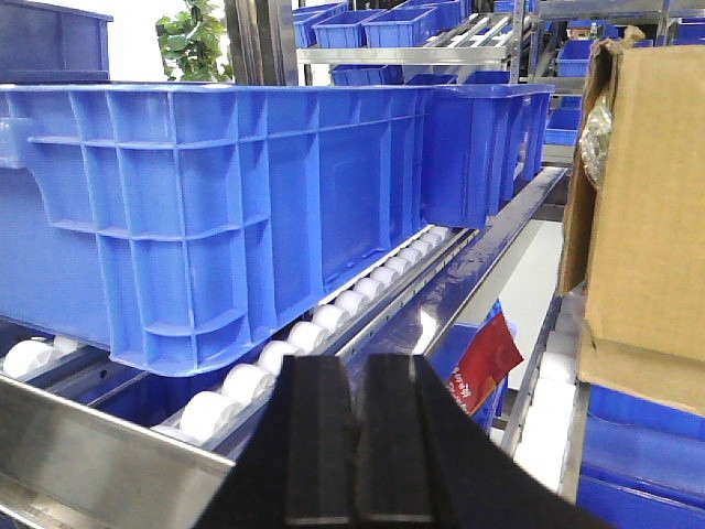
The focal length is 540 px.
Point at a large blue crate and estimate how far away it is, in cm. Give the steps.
Pixel: (199, 212)
Endpoints: (215, 85), (215, 368)
Size in the image = 368 - 85 = 283 px
Physical size ≈ 16.0 cm
Distance from the camera = focal length × physical size / size in the image = 540 × 16.0 / 283 = 30.5 cm
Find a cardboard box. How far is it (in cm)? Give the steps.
Pixel: (635, 234)
Endpoints: (632, 50), (632, 393)
Size in the image = 393 - 50 = 343 px
Physical size ≈ 19.4 cm
Distance from the camera = focal length × physical size / size in the image = 540 × 19.4 / 343 = 30.5 cm
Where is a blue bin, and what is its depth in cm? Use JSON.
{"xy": [50, 43], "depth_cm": 115.9}
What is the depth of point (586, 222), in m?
0.333
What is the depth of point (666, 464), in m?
0.938
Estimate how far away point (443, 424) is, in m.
0.084
